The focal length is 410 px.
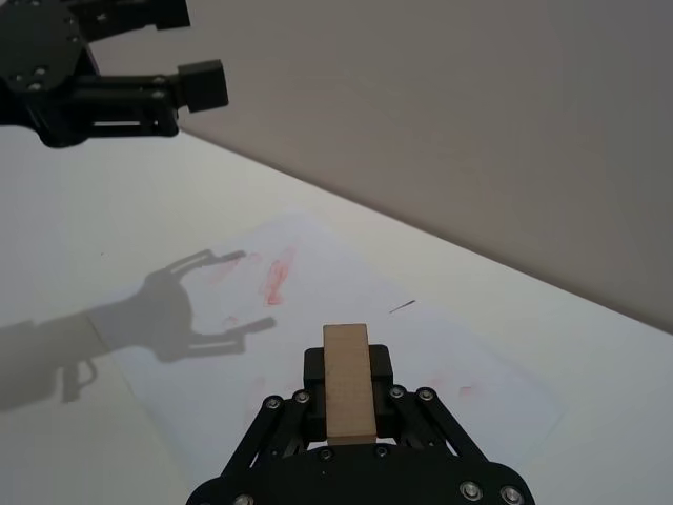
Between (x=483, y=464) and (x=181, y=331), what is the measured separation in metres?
0.255

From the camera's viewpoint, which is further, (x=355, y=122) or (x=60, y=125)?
(x=355, y=122)

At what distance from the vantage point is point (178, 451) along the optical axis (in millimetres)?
247

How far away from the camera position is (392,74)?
13.67 inches

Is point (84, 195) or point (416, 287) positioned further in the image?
point (84, 195)

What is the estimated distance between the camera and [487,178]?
34.7 centimetres

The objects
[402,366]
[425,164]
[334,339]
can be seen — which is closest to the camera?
[334,339]

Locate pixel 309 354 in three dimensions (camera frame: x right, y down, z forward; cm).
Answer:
(-1.1, 3.8, 15.6)

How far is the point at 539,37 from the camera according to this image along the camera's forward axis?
0.272 metres

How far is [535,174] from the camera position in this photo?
1.055 feet

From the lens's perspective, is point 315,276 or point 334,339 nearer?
point 334,339

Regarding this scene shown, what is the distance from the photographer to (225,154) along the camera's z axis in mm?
500

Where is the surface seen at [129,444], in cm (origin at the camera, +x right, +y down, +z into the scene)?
(-12.8, 11.8, 25.1)

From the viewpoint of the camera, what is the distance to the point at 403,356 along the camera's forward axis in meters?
0.297

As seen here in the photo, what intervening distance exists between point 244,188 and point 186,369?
0.719ft

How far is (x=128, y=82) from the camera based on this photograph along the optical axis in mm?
182

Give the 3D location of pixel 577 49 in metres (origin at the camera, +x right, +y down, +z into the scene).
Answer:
(0.154, -0.131, 0.263)

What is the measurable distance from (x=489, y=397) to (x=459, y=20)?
0.265 meters

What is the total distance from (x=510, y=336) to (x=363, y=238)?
6.06 inches

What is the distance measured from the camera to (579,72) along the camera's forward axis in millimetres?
269

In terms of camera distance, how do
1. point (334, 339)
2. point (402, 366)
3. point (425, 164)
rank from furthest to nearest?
point (425, 164)
point (402, 366)
point (334, 339)

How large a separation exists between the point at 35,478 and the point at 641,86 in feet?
1.424

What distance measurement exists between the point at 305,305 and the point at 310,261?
50 mm
